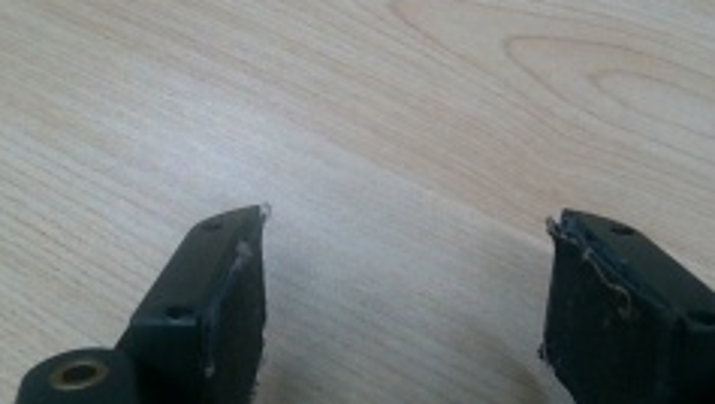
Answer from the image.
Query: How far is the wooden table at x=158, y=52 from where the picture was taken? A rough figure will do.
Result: 154 mm
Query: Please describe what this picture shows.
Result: The picture shows two dark, worn gripper jaws held apart in front of a light surface with a wood-grain pattern.
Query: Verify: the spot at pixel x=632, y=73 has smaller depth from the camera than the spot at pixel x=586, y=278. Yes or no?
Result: no
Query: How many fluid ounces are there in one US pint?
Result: 16 US fluid ounces
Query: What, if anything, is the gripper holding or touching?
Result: The gripper is not holding anything between its jaws.
